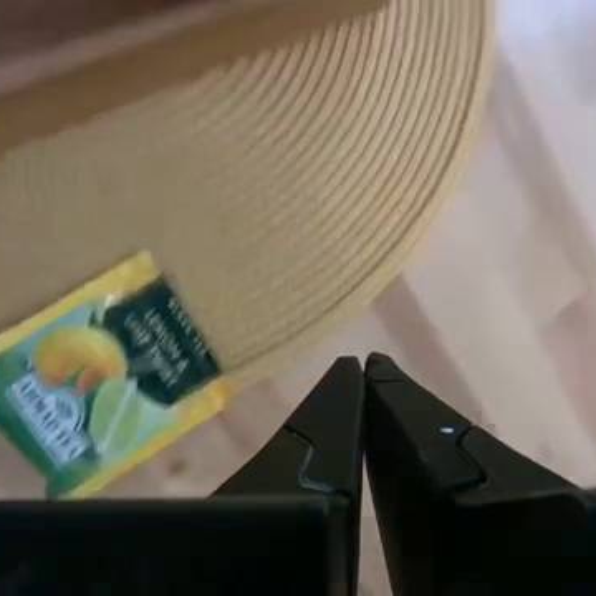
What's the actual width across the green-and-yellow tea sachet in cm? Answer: 7.6cm.
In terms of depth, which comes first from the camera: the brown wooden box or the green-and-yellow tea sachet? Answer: The brown wooden box.
